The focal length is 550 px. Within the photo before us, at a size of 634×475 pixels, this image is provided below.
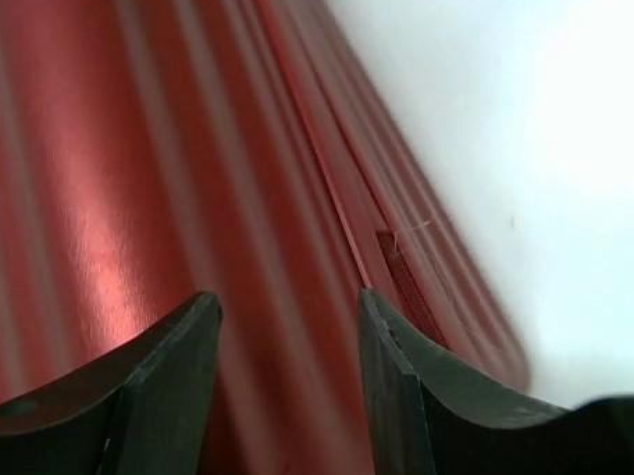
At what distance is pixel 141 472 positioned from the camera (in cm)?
7.9

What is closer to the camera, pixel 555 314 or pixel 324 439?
pixel 324 439

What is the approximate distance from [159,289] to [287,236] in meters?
0.051

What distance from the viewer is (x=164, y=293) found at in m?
0.162

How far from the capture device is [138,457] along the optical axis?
0.254 ft

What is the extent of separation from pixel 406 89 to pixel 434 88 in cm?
1.8

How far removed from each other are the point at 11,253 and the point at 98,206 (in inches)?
1.35

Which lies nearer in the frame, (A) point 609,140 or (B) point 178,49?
(B) point 178,49

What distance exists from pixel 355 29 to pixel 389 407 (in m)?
0.324

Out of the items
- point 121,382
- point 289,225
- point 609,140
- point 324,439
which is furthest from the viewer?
point 609,140

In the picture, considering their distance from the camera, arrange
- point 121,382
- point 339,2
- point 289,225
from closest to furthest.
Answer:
1. point 121,382
2. point 289,225
3. point 339,2

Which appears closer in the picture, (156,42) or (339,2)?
(156,42)

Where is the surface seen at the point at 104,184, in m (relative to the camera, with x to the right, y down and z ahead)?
(-0.066, -0.017, 0.168)

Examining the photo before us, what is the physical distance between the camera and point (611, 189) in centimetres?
28.8

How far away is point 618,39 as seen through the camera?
0.929 feet

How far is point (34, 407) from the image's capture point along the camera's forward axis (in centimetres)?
7.3

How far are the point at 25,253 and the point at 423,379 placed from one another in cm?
13.9

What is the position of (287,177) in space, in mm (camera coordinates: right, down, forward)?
(-11, -23, 206)

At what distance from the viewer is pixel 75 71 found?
0.173 m

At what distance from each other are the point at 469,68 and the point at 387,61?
0.055 meters

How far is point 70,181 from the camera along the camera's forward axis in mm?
168

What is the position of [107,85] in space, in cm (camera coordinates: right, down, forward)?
(-6.7, -4.9, 17.4)

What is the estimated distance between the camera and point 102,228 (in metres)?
0.165
